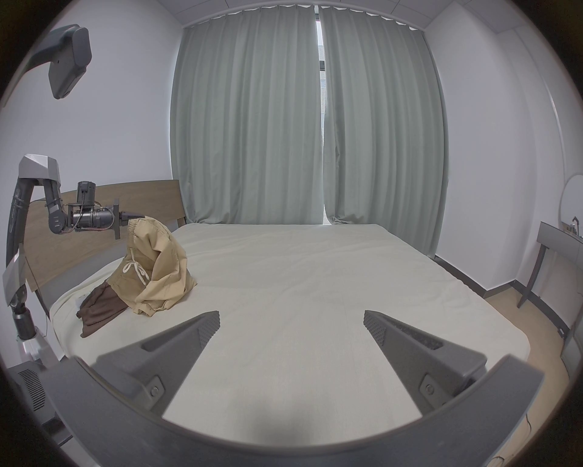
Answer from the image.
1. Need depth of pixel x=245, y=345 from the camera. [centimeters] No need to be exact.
34 centimeters.
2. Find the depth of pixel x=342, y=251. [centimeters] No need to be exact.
87 centimeters.
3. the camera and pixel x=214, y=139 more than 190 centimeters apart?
No.
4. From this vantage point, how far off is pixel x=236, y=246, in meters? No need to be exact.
0.95 meters.
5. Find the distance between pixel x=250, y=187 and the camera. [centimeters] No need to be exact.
140 centimeters.
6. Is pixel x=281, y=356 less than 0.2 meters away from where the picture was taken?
No.
